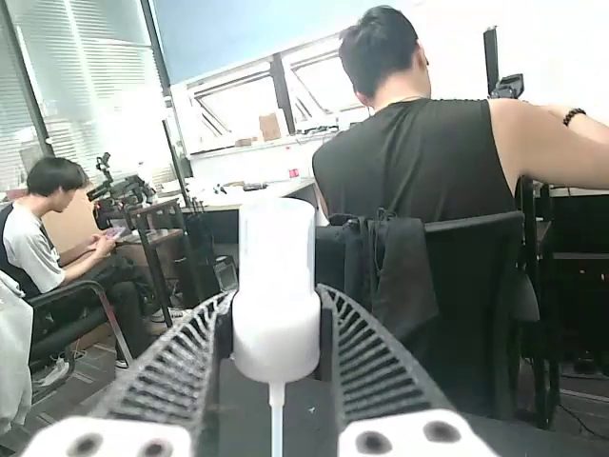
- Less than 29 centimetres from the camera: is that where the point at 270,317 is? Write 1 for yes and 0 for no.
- 1
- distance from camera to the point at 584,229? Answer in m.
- 1.348 metres
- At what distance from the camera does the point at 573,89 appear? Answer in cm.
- 162.5 centimetres
